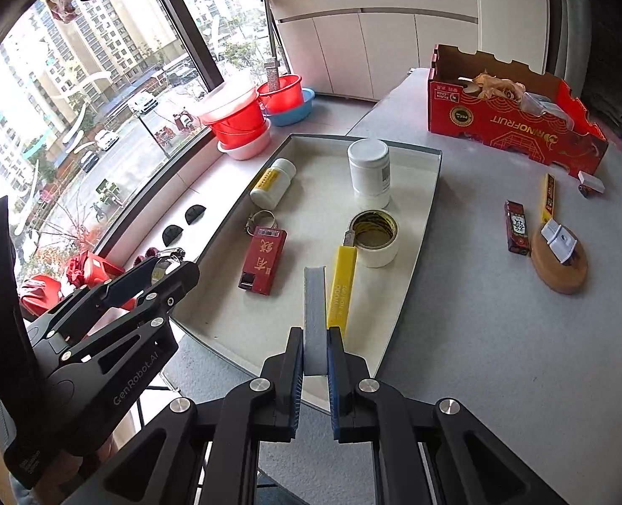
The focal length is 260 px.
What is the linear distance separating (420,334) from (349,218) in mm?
140

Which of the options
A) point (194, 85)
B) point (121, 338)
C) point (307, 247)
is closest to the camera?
point (121, 338)

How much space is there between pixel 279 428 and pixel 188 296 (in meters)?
0.227

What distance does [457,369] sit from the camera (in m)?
0.173

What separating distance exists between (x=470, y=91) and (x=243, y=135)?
44.97 inches

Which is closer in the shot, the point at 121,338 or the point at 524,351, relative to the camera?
the point at 121,338

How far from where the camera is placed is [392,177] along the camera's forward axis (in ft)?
0.953

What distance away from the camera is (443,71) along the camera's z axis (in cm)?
38.9

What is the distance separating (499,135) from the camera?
26.6 cm

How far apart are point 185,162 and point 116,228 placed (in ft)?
1.783

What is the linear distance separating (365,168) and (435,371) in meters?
0.186

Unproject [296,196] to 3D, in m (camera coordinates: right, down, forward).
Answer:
(-0.017, -0.068, 0.311)

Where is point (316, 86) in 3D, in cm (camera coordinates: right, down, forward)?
(2.8, -108.1, 143.9)

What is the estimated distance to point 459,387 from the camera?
0.540ft

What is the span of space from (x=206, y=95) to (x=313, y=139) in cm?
136.2

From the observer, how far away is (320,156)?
343 mm

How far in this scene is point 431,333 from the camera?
0.196 m

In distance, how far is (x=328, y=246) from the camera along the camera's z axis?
0.262 metres

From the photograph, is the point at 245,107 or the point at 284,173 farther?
the point at 245,107

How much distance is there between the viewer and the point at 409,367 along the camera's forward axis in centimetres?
18.6

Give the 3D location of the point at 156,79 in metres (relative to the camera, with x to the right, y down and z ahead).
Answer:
(-0.860, -0.985, 1.017)

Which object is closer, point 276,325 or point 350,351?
point 350,351

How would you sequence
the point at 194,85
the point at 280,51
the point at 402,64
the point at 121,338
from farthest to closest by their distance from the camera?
the point at 280,51 > the point at 194,85 > the point at 402,64 > the point at 121,338
